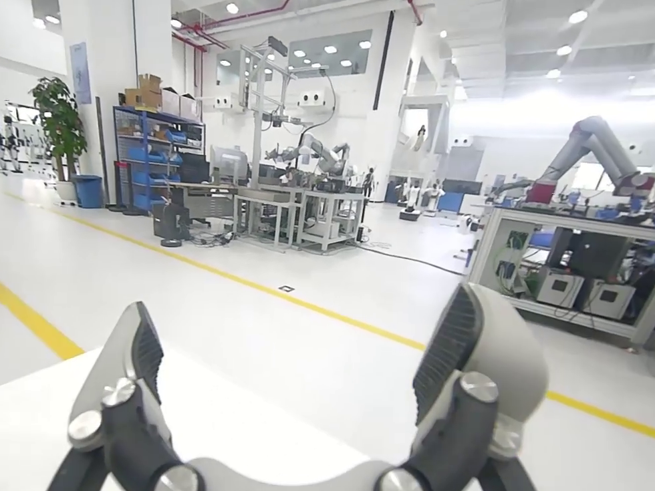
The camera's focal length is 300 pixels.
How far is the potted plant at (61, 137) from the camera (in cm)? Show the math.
Physical size: about 52.7 cm
Edge pixels: (49, 141), (83, 131)
Size in pixels = sqrt((83 - 49)^2 + (141 - 131)^2) = 35 px
Distance from the camera = focal length * physical size / size in pixels = 300 * 52.7 / 35 = 451.7 cm
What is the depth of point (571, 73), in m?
5.421
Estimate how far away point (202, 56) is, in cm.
624.2
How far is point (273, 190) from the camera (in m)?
4.057
